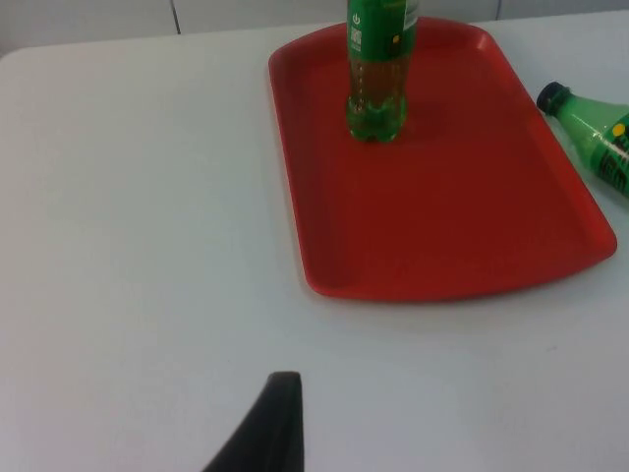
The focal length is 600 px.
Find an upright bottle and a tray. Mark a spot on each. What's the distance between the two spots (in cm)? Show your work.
Upright bottle: pixel (378, 69), depth ≈ 52.3 cm
Tray: pixel (462, 217), depth ≈ 52.5 cm
Difference across the image ≈ 14.8 cm
Depth difference = 52.5 - 52.3 = 0.2 cm
Total distance = √(difference across the image² + depth difference²) = √(14.8² + 0.2²) = 14.8 cm
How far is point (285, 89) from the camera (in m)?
0.64
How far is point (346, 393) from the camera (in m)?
0.42
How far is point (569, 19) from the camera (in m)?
0.73
